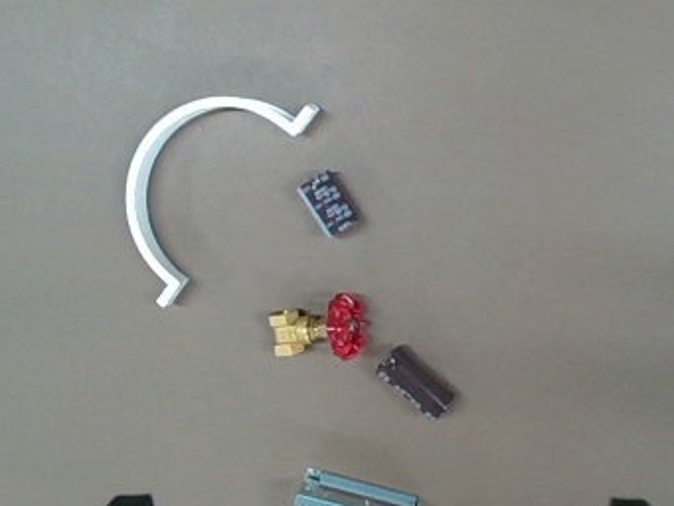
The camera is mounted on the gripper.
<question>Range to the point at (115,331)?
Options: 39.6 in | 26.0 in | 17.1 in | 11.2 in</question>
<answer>26.0 in</answer>
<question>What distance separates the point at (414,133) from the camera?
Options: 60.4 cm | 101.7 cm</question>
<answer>60.4 cm</answer>
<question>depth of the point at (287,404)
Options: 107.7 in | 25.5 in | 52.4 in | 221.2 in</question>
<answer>25.5 in</answer>
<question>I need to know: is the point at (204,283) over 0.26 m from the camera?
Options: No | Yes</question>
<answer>Yes</answer>
